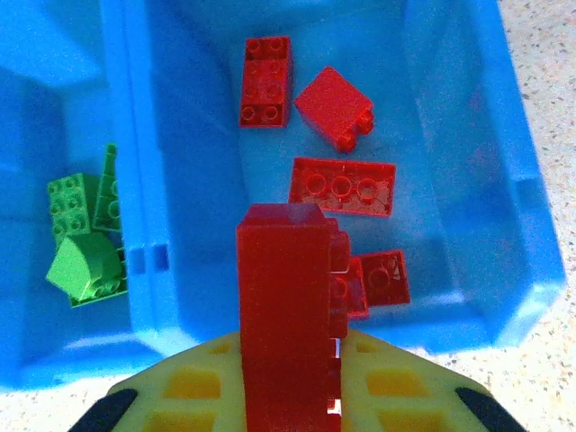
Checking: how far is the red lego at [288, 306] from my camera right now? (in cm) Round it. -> Approx. 8 centimeters
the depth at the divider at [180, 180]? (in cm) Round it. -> Approx. 17 centimeters
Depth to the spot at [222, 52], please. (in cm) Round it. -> Approx. 26 centimeters
